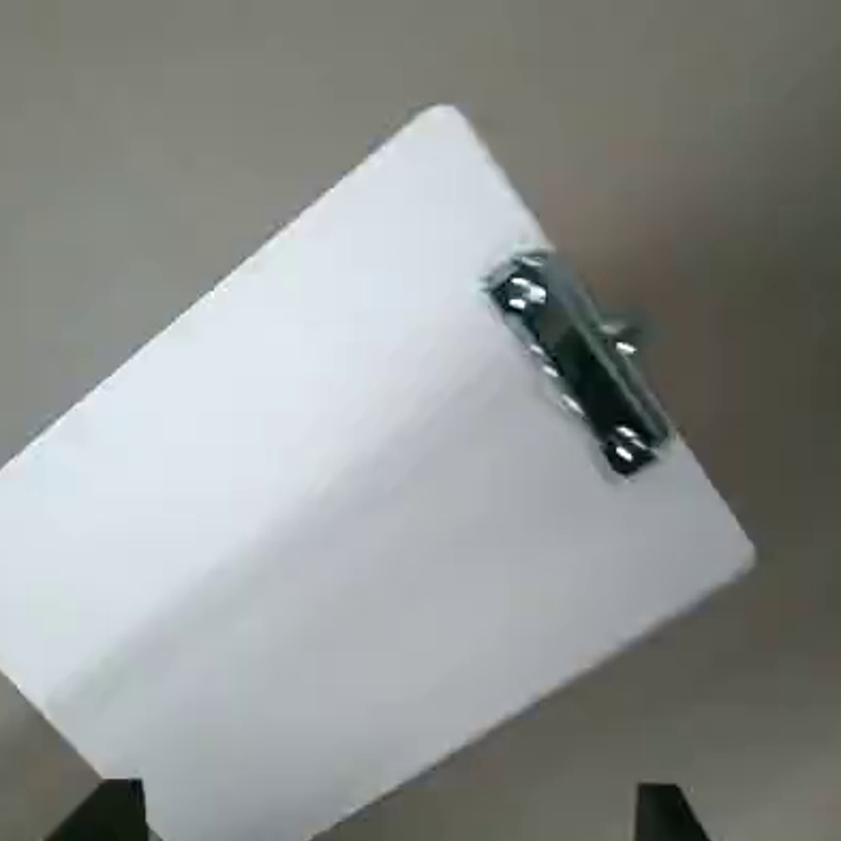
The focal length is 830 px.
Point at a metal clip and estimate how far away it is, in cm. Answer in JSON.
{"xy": [587, 352], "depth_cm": 33.0}
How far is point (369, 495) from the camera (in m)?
0.352
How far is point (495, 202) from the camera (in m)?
0.316
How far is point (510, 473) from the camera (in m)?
0.347
